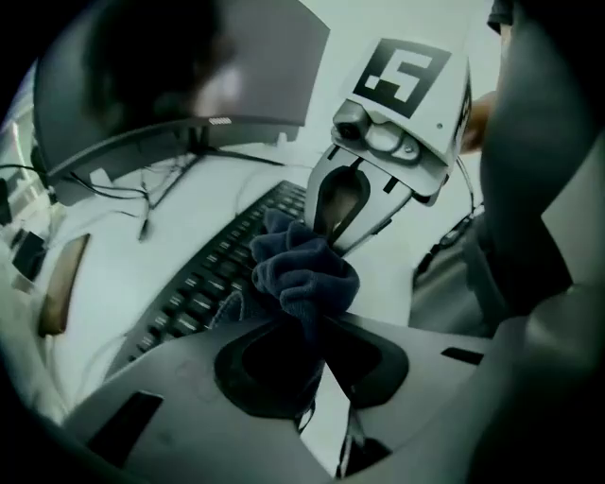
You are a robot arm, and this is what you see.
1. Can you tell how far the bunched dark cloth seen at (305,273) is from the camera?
about 10.4 cm
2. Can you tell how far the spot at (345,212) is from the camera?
about 15.6 cm
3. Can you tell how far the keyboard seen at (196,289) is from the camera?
about 9.8 cm
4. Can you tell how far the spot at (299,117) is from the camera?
about 36.3 cm
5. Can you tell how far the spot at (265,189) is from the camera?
about 26.8 cm
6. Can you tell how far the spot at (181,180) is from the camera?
about 22.2 cm
